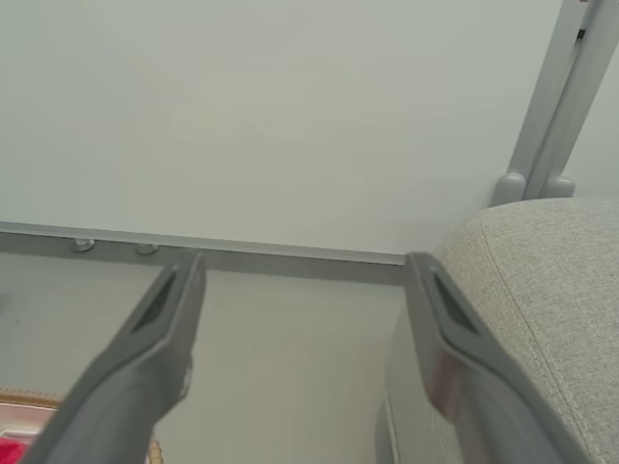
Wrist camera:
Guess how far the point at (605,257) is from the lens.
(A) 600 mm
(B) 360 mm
B
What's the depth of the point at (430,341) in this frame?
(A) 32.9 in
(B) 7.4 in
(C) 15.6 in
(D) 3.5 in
D
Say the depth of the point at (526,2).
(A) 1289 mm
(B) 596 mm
B
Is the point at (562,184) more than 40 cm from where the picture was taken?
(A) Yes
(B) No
A
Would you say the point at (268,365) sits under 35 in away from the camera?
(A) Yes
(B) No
A
